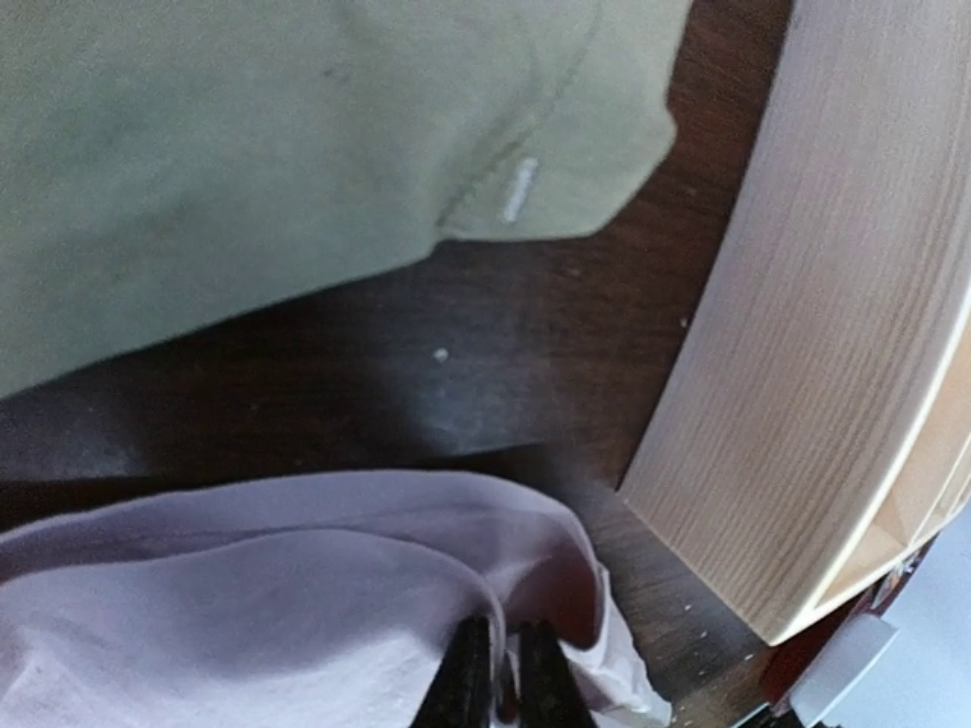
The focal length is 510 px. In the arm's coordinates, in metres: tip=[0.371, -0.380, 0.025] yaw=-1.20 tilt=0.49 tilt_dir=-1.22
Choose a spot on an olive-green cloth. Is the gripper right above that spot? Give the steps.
Olive-green cloth: at (214, 160)
Where the gripper would land: (475, 595)
Error right in the picture ≈ -0.032 m
Error up in the picture ≈ 0.090 m
Picture right, in the arm's axes = (cos(yaw), sin(yaw)) = (cos(-1.20), sin(-1.20)) = (0.362, -0.932)
Picture up, in the arm's axes = (-sin(yaw), cos(yaw)) = (0.932, 0.362)
Move = error right × picture right + error up × picture up = -0.032 × (0.362, -0.932) + 0.090 × (0.932, 0.362) = (0.072, 0.062) m
New position = tip + move = (0.371, -0.380) + (0.072, 0.062) = (0.443, -0.318) m
Length of the move = √(0.072² + 0.062²) = 0.095 m
Lined up (within 0.02 m)? 0.095 ≥ 0.02, so no
